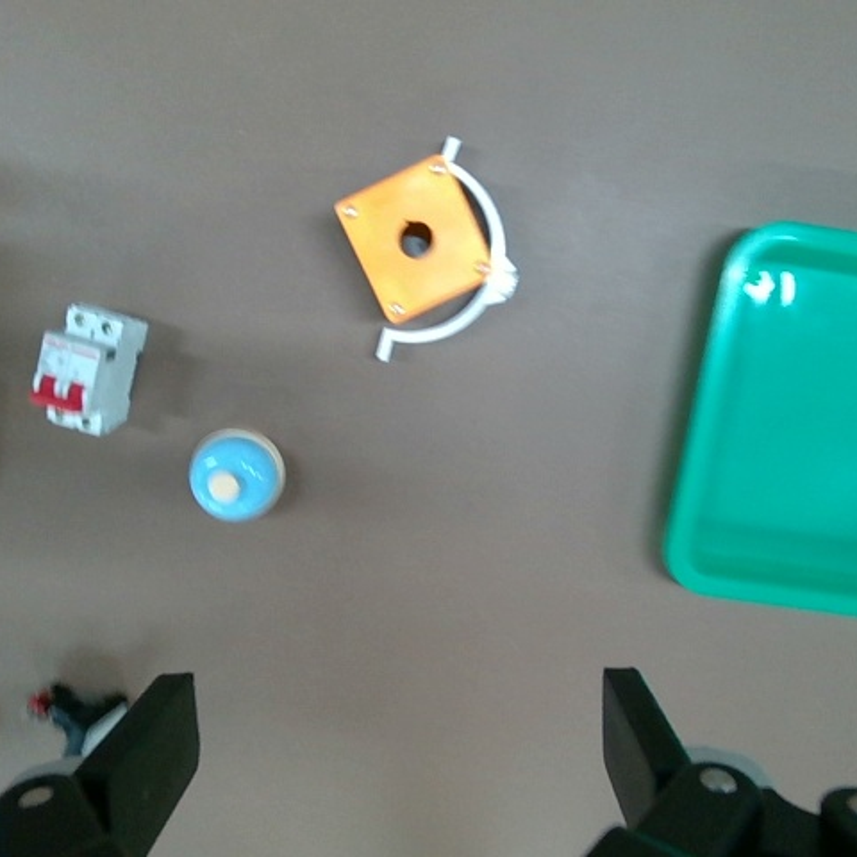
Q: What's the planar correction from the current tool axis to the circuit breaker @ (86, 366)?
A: 20.8 cm to the left, then 6.9 cm up
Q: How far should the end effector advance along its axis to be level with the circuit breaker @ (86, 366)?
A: 27.2 cm
